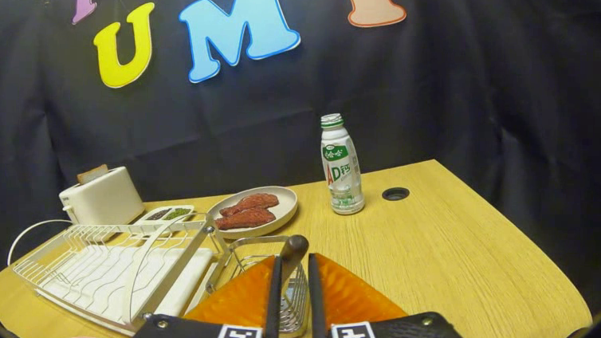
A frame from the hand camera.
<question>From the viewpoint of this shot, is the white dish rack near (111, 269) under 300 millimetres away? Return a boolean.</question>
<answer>False</answer>
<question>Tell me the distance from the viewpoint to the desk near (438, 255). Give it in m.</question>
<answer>The camera is 0.282 metres from the desk near (438, 255).</answer>
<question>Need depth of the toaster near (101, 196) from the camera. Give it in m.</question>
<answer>0.513 metres or so.</answer>
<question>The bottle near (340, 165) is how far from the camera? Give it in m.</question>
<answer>0.423 metres from the camera.</answer>
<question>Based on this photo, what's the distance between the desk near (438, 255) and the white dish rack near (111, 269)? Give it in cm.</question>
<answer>About 54.3 centimetres, straight-line.</answer>
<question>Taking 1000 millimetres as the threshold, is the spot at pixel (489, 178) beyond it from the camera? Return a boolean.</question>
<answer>False</answer>
